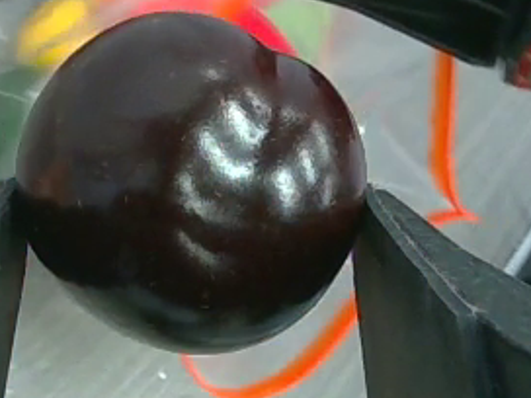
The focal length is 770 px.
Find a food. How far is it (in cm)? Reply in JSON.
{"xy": [190, 164], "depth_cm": 11.6}
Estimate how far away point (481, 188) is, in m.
0.614
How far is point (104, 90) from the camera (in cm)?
12.2
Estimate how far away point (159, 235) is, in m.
0.116
